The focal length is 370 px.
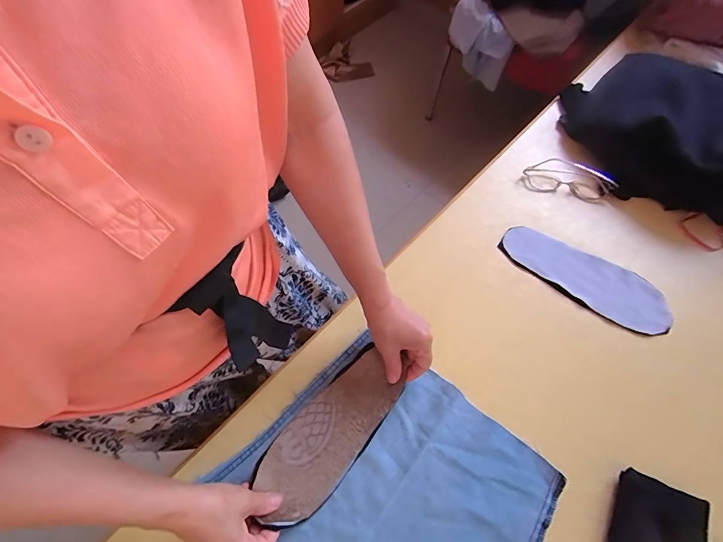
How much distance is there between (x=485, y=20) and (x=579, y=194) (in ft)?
2.533

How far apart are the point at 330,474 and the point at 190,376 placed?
7.82 inches

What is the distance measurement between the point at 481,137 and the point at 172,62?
125.5 cm

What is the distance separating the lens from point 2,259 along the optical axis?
0.463 ft

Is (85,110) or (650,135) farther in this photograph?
(650,135)

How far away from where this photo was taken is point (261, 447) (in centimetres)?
42.6

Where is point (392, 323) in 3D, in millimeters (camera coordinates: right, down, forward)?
(33, 55, 393)

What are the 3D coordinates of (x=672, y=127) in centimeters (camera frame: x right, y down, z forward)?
(41.5, -19.2, 49.8)

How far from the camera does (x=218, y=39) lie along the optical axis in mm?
173

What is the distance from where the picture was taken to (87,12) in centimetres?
12.9

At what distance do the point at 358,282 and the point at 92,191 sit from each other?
263mm

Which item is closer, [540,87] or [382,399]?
[382,399]

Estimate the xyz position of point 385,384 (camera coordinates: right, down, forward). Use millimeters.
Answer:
(28, 135, 443)

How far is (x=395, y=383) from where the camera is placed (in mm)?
442

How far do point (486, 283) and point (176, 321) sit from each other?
0.388 m

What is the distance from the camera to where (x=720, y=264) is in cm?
51.6

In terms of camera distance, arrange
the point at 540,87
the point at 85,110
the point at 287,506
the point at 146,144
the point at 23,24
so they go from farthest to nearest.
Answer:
the point at 540,87 → the point at 287,506 → the point at 146,144 → the point at 85,110 → the point at 23,24

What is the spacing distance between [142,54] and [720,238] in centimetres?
70.3

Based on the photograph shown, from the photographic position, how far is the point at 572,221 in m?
0.533

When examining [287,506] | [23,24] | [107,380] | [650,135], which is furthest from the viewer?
[650,135]

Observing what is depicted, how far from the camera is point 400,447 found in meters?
0.428

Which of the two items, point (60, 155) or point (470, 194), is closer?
point (60, 155)

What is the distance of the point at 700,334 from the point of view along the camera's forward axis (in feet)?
1.539
